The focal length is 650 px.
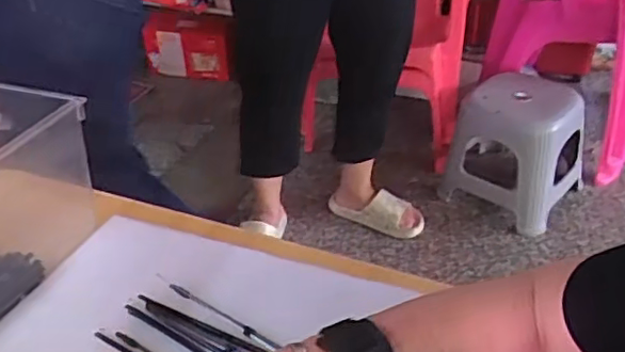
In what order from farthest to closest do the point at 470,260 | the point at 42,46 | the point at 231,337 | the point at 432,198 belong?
the point at 432,198 > the point at 470,260 > the point at 42,46 > the point at 231,337

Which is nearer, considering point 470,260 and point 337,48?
point 337,48

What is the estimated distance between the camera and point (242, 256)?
22.73 inches

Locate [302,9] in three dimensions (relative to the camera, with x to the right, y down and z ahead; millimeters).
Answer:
(-21, -342, 1332)

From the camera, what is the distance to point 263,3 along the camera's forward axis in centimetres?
132.5

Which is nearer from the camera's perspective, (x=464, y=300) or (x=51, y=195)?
(x=464, y=300)

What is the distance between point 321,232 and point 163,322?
121.0 centimetres

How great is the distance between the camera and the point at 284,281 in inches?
21.59

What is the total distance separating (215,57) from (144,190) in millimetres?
1443

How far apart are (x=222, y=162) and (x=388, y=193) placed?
0.546 metres

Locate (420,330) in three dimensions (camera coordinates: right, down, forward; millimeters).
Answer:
(66, 95, 398)

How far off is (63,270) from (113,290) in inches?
2.47

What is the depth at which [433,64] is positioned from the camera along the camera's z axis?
68.32 inches

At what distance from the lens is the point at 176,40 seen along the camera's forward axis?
2.417 metres

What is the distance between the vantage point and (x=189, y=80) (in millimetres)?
2488

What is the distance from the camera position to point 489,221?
175.5cm

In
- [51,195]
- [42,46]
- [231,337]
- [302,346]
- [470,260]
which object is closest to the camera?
[302,346]

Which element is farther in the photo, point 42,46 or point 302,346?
point 42,46

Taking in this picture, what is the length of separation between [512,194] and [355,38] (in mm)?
626

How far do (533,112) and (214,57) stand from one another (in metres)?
1.268

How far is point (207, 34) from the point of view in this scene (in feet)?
7.857

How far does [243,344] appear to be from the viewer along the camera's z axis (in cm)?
50.2

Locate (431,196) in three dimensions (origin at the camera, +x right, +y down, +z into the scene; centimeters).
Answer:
(33.3, 5.8, 182.0)
